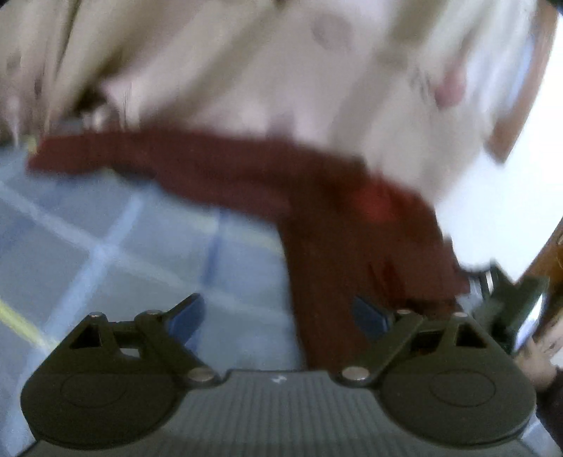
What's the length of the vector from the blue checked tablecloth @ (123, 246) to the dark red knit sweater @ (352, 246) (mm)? approx 286 millimeters
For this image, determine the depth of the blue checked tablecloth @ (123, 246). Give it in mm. About 221 millimeters.
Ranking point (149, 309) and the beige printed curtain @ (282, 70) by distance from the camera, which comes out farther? My answer is the beige printed curtain @ (282, 70).
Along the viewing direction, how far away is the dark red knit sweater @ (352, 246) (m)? Looks like 0.359 meters.
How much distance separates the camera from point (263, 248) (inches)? It's roughly 12.7 inches from the lens.
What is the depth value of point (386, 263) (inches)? It's 14.0 inches away.
